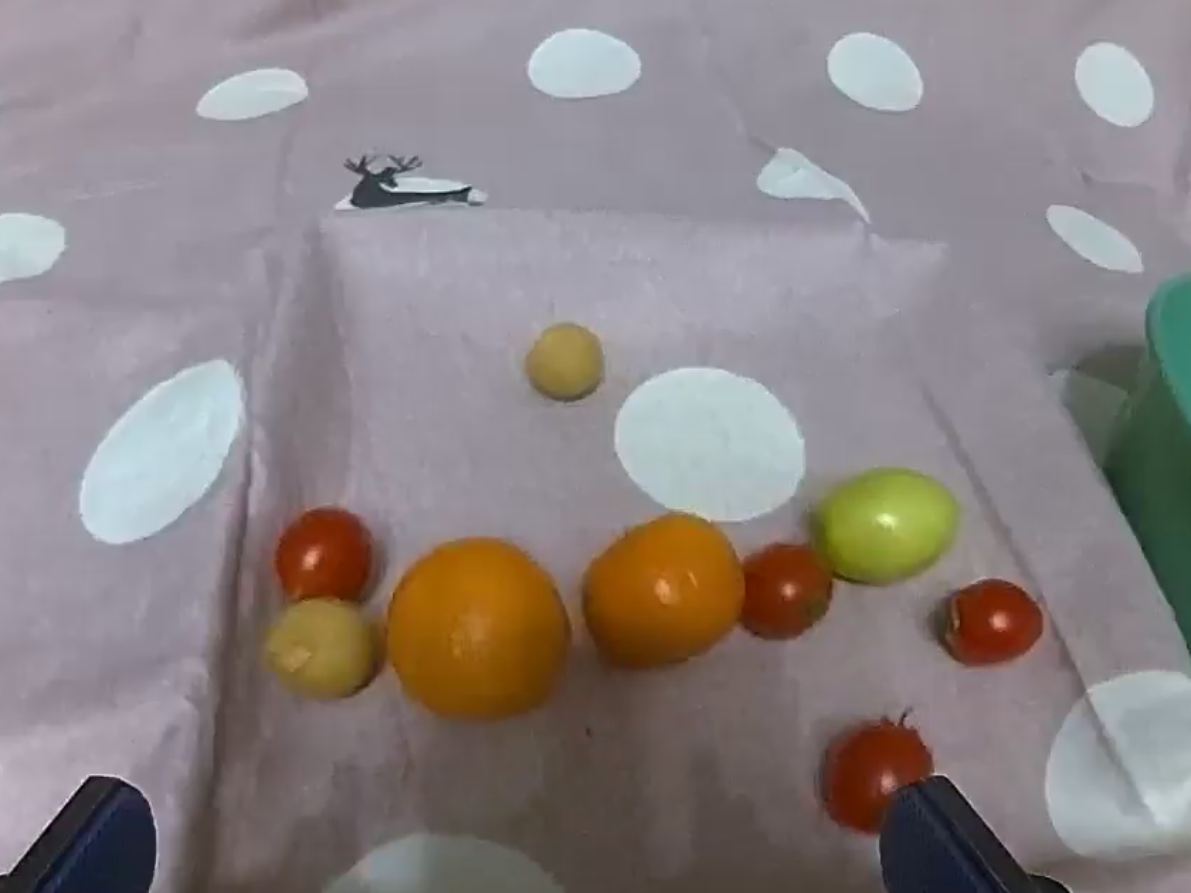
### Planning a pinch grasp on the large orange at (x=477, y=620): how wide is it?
4.4cm

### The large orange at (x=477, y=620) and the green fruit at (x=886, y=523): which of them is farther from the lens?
The green fruit

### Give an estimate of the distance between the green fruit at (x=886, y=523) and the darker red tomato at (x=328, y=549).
15.9cm

